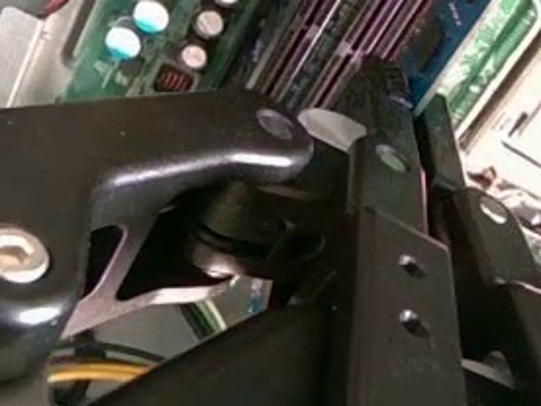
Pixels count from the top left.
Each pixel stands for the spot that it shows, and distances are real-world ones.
<question>Find the distance between the point at 293,53 and the point at 142,326. No need to be exact. Tell me briefly.</question>
<answer>Around 0.11 m.</answer>
<question>Could you figure out which of the point at 151,104 and the point at 142,326 is farther away? Tell me briefly.</question>
<answer>the point at 142,326</answer>
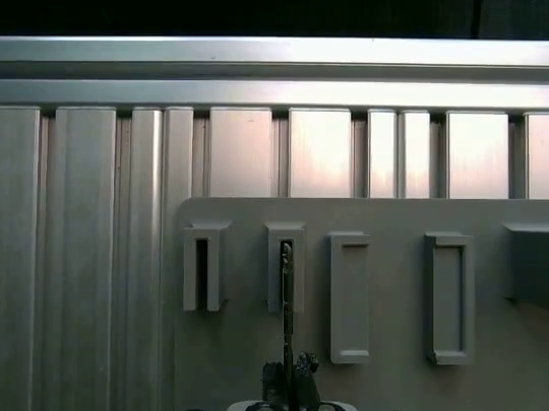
<question>Find the distance between the point at 132,161 and the point at 336,122. No need to be exact. Tell me briefly.</question>
<answer>Around 0.10 m.</answer>
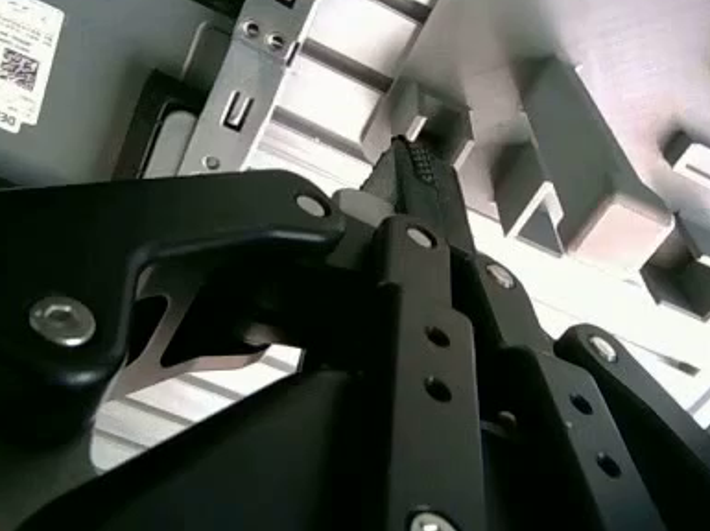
<question>Find the distance between the point at 37,441 and the point at 172,336. No need to be exact. Tell me briefly.</question>
<answer>Around 0.03 m.</answer>
